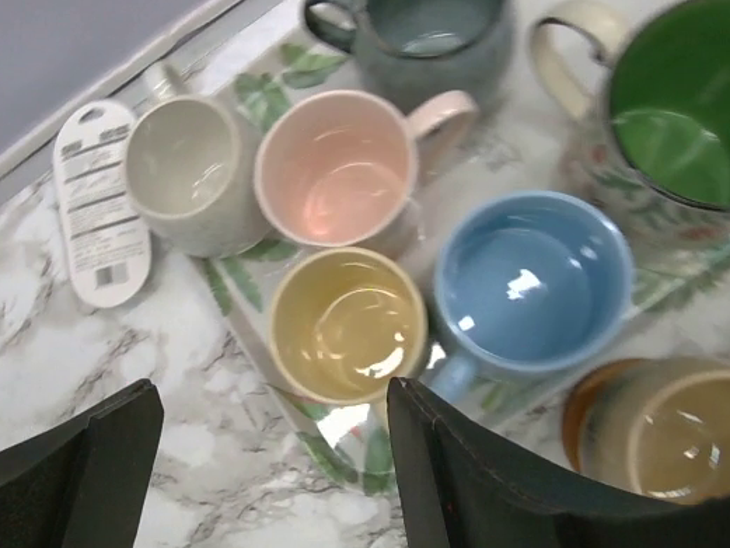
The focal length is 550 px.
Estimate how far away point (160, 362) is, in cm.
40.9
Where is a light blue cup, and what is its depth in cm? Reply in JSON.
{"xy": [535, 271], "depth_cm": 33.2}
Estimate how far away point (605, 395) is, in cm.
29.1
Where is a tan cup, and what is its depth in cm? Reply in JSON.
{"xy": [660, 450], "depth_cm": 31.7}
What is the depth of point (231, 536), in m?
0.380
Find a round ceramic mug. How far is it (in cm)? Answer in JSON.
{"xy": [653, 156], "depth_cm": 33.0}
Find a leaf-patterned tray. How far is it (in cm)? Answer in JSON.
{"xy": [510, 153], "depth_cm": 35.9}
